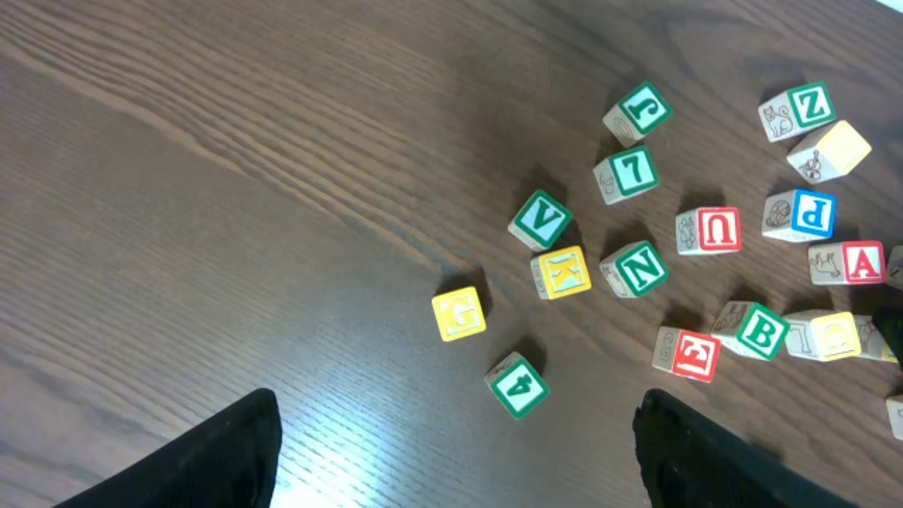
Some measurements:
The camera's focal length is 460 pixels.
**Looking from the small green-lettered wooden cube at (518, 387) in the image, is the yellow-faced cube at (456, 308) up or down?**
Up

**Can you confirm whether the yellow-faced cube at (456, 308) is wider than 50 millimetres?**
No

